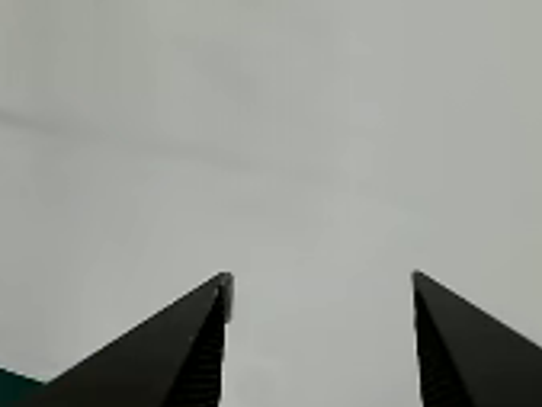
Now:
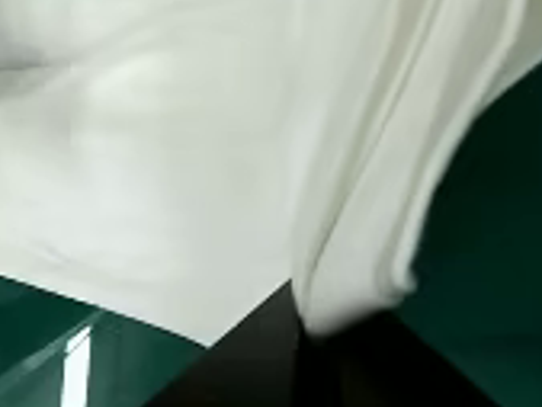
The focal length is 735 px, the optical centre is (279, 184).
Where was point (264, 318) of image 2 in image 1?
on the gripper
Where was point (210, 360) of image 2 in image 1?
on the gripper
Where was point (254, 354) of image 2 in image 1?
on the gripper
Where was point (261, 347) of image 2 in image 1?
on the gripper
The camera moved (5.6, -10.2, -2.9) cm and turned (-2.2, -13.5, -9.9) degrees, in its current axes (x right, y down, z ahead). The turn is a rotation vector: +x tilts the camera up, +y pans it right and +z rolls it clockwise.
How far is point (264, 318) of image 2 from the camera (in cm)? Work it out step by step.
In image 1: it moves with the camera, so can't triangulate
Estimated depth: about 13.8 cm
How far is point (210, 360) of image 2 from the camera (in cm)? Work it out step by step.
In image 1: it moves with the camera, so can't triangulate
Estimated depth: about 12.2 cm
